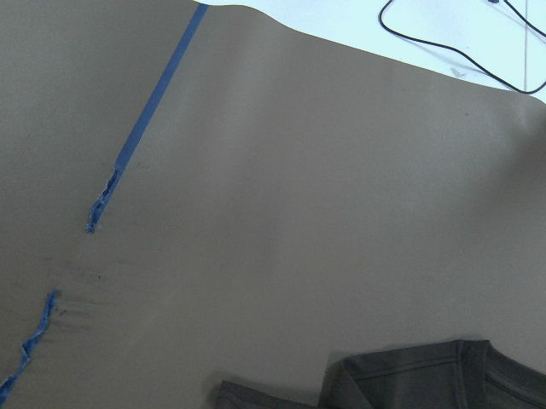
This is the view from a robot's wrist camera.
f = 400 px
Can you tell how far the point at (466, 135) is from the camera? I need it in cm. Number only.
37.0

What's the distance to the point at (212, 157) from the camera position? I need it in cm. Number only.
33.3

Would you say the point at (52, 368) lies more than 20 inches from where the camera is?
No

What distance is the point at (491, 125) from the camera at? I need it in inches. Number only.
14.8

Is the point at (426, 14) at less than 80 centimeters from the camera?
Yes

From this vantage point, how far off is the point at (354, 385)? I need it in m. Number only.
0.274

